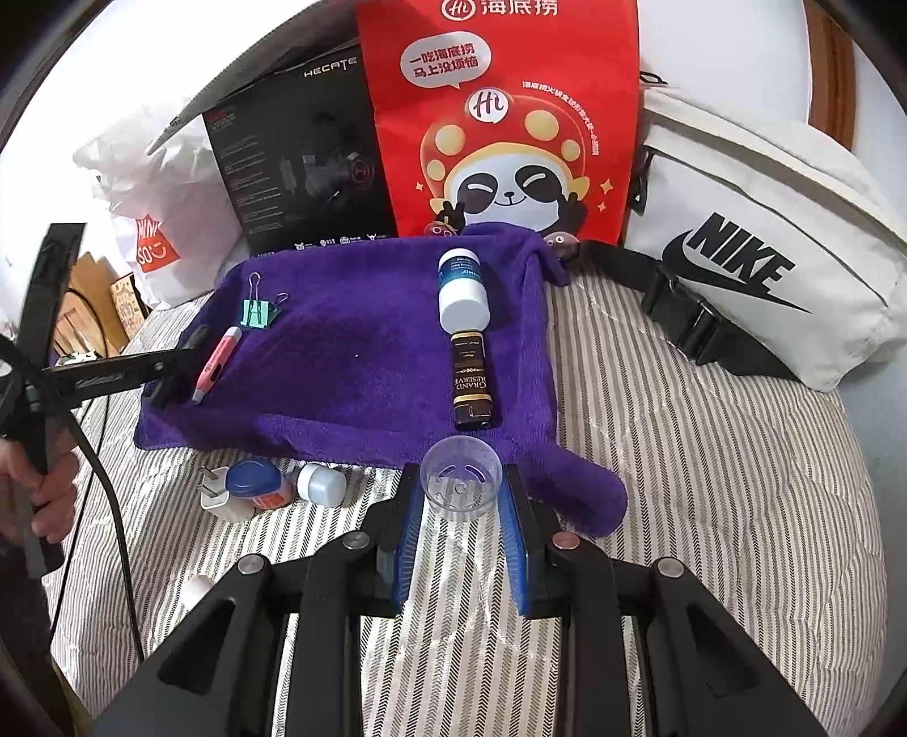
The estimated width of the small white bottle at (461, 297) is 3 centimetres.
The distance from the camera to the purple towel at (347, 380) is 24 centimetres.
Measured point to point, the small white bottle at (461, 297) and the purple towel at (347, 380) are 10 centimetres apart.
